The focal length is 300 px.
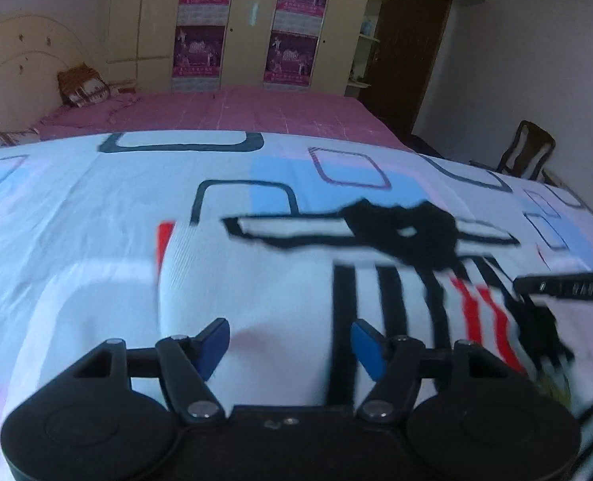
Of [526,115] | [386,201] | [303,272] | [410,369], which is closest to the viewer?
[410,369]

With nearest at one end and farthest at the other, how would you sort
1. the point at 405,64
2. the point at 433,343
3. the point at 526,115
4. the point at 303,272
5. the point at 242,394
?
the point at 242,394 → the point at 433,343 → the point at 303,272 → the point at 526,115 → the point at 405,64

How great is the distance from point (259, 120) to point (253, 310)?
1.179 meters

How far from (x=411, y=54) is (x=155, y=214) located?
3.456 meters

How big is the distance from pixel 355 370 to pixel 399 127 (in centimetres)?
362.0

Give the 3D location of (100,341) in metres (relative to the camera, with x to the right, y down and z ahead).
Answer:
(-0.125, 0.063, 0.151)

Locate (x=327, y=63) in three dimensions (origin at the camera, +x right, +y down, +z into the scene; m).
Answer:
(0.271, -1.536, 2.227)

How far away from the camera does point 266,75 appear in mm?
2184

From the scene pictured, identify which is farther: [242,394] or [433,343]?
[433,343]

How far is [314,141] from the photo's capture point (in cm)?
46.4

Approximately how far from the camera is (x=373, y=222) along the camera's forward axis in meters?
0.300

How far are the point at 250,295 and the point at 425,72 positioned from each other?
366.0 cm

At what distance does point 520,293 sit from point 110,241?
1.280 feet

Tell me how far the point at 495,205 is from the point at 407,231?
27.9cm

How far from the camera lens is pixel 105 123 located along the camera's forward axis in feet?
3.619

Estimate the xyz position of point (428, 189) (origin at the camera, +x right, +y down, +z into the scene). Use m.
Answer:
(0.197, -0.078, 0.410)

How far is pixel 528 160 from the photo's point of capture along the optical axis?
1.836 metres

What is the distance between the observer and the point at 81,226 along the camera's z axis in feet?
0.733

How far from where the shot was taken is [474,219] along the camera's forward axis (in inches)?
14.35

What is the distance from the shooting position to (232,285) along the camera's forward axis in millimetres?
189

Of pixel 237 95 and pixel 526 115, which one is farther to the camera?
pixel 526 115

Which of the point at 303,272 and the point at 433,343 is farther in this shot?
the point at 303,272

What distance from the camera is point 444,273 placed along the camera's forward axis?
0.822ft
